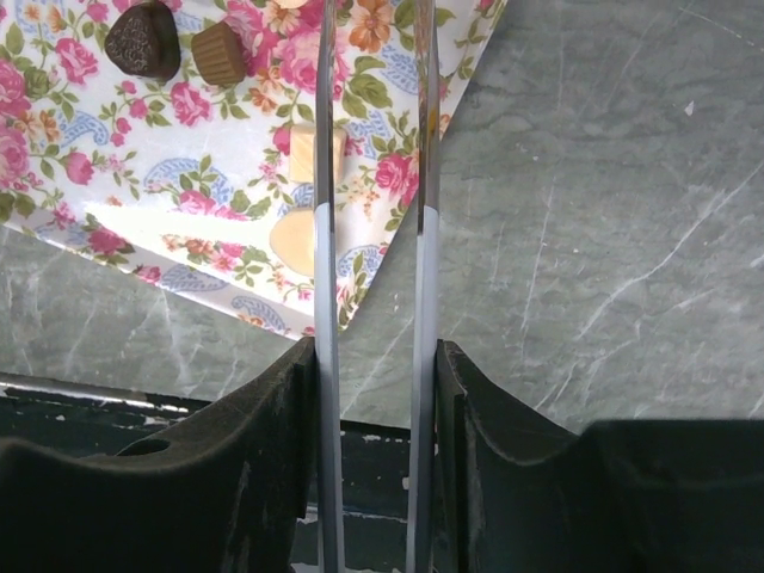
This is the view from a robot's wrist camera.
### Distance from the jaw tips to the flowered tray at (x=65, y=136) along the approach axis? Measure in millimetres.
134 mm or so.

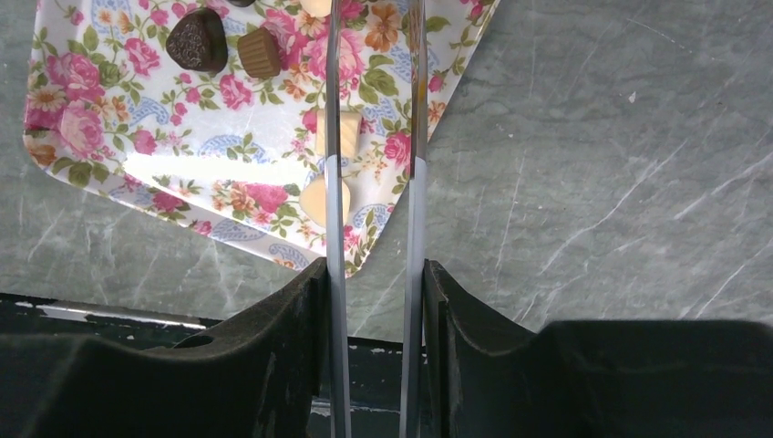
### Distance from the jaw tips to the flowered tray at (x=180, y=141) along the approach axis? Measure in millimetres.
110 mm or so.

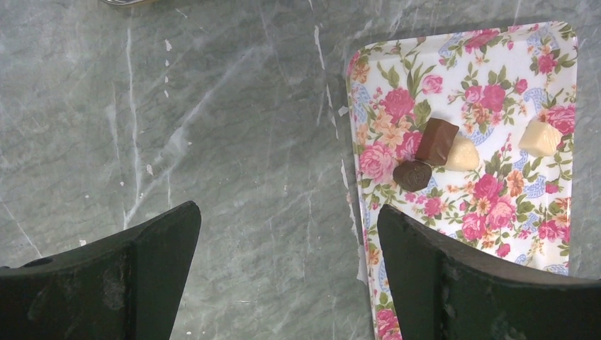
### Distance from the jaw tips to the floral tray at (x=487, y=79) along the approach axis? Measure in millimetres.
144 mm or so.

